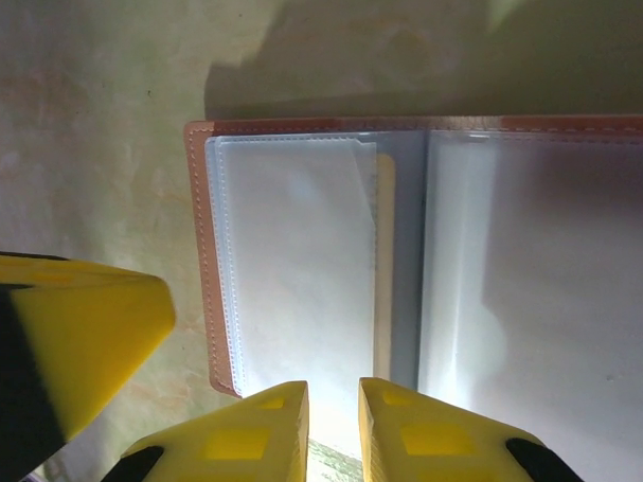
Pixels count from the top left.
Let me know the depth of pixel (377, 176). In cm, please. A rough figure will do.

10 cm

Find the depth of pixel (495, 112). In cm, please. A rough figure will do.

9 cm

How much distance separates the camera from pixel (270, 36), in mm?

119 mm

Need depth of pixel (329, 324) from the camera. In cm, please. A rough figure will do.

12 cm

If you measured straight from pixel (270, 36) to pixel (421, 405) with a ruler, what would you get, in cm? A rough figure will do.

10 cm

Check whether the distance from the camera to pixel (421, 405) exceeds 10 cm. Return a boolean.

false

